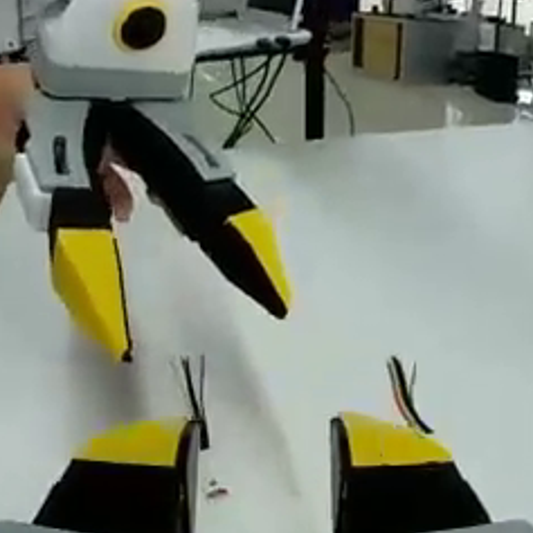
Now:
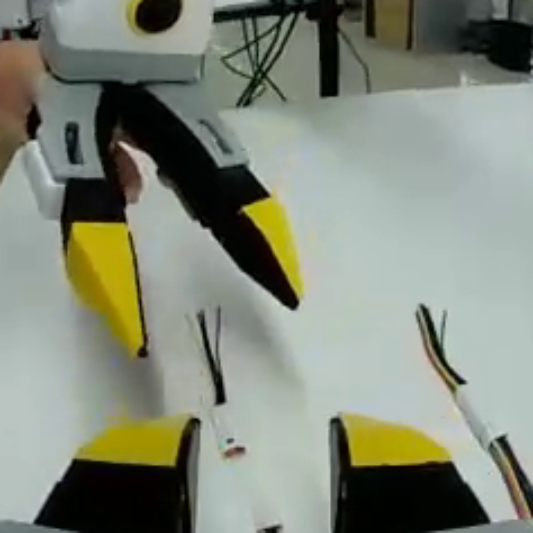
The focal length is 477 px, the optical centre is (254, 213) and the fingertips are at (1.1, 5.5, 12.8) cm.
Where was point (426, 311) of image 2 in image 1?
[397, 362]
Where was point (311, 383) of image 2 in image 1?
[289, 428]
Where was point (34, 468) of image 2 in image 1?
[28, 492]
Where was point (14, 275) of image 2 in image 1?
[8, 306]
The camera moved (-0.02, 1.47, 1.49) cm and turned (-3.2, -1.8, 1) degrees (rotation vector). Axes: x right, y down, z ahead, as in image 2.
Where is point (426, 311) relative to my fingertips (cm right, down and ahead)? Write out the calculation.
In image 1: (397, 362)
Lens distortion: too large to triangulate
Depth by eye ≈ 25.6 cm
Right of the camera ≈ 9.8 cm
Down from the camera ≈ 5.6 cm
Offset = (right, down, depth) - fingertips = (9.8, 5.6, 25.6) - (1.1, 5.5, 12.8) = (8.7, 0.1, 12.8) cm
Between the fingers? no
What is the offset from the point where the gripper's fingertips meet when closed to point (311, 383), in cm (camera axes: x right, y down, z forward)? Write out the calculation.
In image 1: (289, 428)
Lens distortion: too large to triangulate
Depth by eye ≈ 22.1 cm
Right of the camera ≈ 2.8 cm
Down from the camera ≈ 8.3 cm
Offset = (right, down, depth) - fingertips = (2.8, 8.3, 22.1) - (1.1, 5.5, 12.8) = (1.7, 2.8, 9.3) cm
Between the fingers? no
